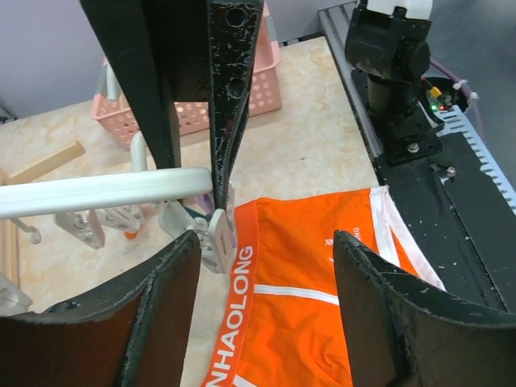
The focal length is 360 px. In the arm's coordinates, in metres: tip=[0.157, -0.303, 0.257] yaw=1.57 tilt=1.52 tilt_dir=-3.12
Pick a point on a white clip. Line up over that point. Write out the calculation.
White clip: at (83, 228)
Spot straight below the gripper: (343, 363)
Error right in the picture ≈ -0.187 m
Error up in the picture ≈ 0.084 m
Picture right, in the arm's axes = (cos(yaw), sin(yaw)) = (cos(1.57), sin(1.57)) = (0.001, 1.000)
Picture up, in the arm's axes = (-sin(yaw), cos(yaw)) = (-1.000, 0.001)
Move = error right × picture right + error up × picture up = -0.187 × (0.001, 1.000) + 0.084 × (-1.000, 0.001) = (-0.084, -0.187) m
New position = tip + move = (0.157, -0.303) + (-0.084, -0.187) = (0.073, -0.490) m
Distance to move = √((-0.084)² + (-0.187)²) = 0.205 m
Lined up before the move (within 0.02 m)? 0.205 ≥ 0.02, so no
